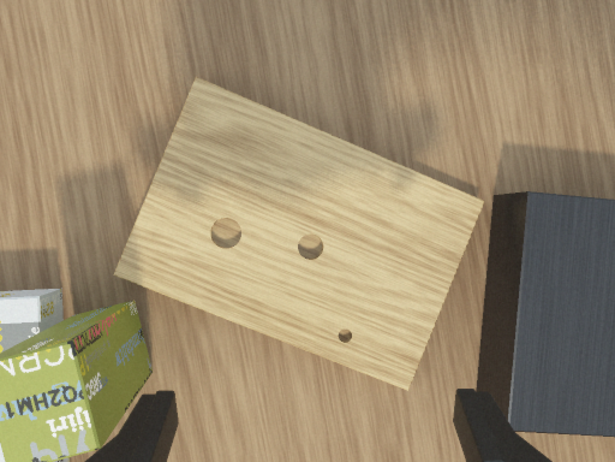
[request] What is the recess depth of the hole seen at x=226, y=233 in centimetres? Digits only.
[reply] 0.7
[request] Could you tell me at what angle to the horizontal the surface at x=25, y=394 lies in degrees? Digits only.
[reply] 0
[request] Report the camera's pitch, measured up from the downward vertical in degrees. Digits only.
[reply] 5
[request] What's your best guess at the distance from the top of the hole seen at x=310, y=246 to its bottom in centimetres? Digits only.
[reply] 0.8
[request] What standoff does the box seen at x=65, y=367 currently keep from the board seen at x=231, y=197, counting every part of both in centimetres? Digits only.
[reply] 0.9
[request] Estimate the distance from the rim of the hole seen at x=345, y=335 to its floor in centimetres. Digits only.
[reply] 0.5
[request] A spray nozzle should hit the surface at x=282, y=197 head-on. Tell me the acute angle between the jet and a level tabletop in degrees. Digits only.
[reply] 90
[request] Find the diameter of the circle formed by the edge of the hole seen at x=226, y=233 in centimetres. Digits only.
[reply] 1.5
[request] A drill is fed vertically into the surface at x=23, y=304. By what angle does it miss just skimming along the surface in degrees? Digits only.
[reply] 88
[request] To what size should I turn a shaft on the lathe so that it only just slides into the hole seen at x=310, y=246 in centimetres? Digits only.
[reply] 1.2
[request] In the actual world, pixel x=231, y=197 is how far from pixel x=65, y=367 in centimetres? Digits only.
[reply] 11.4
